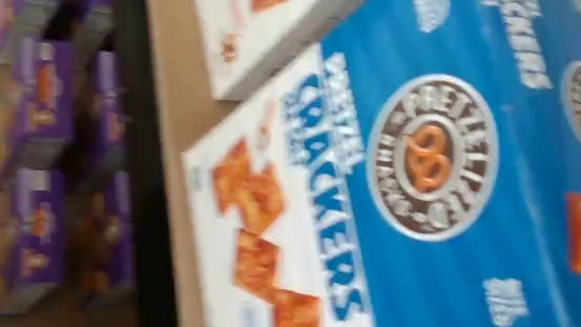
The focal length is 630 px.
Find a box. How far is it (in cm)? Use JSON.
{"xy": [34, 231], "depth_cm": 73.6}
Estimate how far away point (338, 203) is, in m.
0.252
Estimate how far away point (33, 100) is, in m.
0.790
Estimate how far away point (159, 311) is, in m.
0.358
